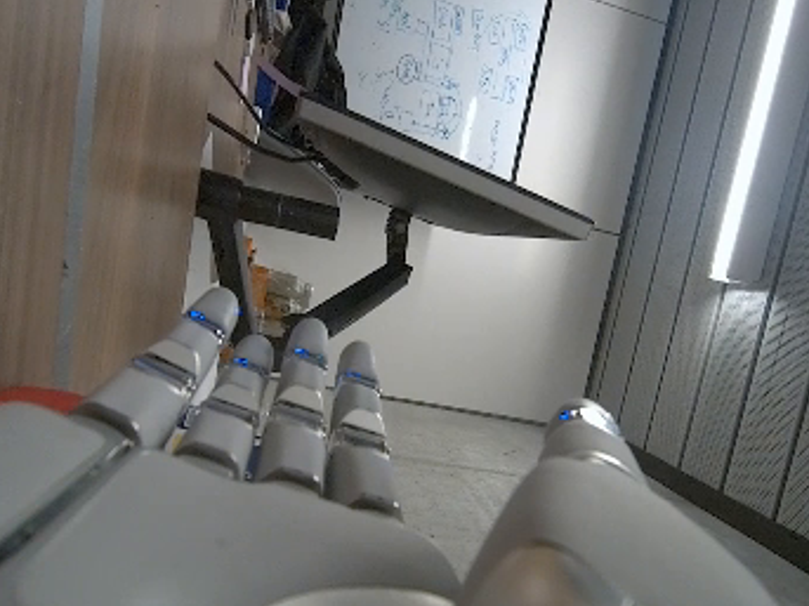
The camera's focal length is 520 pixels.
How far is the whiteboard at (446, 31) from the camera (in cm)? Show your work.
True size ≈ 74.1 cm
Endpoints: (342, 11), (536, 50)
Size in pixels = √((536 − 342)² + (50 − 11)²) = 198 px
Distance = focal length × true size ÷ size in pixels = 520 × 74.1 ÷ 198 = 194.6 cm
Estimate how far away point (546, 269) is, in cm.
239.4
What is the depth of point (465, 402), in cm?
245.1
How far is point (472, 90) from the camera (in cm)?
198.0
